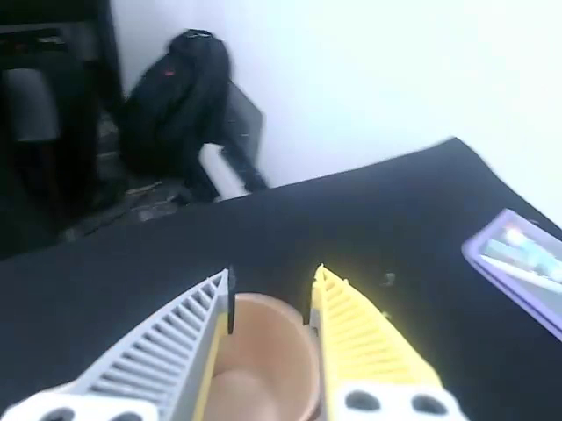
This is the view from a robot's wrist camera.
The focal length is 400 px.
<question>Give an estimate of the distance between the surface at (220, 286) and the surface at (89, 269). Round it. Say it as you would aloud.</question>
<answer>thirty-five centimetres</answer>
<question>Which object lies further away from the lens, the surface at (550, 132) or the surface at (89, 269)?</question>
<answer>the surface at (550, 132)</answer>
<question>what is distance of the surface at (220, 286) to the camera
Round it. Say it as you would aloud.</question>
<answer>twelve centimetres</answer>
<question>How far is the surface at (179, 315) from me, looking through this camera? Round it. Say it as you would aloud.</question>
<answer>ten centimetres</answer>
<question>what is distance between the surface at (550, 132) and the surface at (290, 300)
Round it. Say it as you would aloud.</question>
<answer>forty-one centimetres</answer>
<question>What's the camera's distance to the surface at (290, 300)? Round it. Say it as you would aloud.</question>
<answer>forty-two centimetres</answer>
